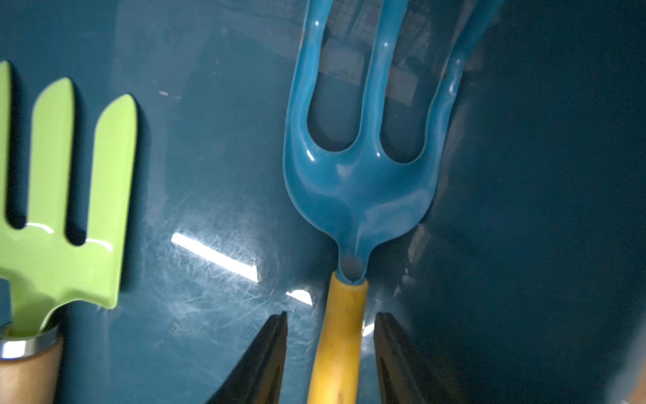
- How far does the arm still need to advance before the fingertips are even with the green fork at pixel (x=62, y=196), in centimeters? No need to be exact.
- 2 cm ahead.
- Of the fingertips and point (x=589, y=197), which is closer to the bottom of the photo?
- The fingertips are nearer the bottom of the photo than point (x=589, y=197).
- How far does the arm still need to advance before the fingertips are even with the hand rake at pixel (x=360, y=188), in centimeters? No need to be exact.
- 3 cm ahead.
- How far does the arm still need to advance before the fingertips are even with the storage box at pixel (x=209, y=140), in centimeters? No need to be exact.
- 4 cm ahead.
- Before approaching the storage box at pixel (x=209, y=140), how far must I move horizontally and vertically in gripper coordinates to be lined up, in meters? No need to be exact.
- It's 0.05 m to the left and 0.07 m up in the gripper's frame.
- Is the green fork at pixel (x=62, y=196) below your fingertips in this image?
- No.
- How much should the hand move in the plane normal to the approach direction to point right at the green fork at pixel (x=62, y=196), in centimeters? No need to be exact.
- To line the gripper up with the green fork at pixel (x=62, y=196) in its own frame, it should move 11 cm to the left and 5 cm up.
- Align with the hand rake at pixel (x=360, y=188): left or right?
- From what I can see, right.
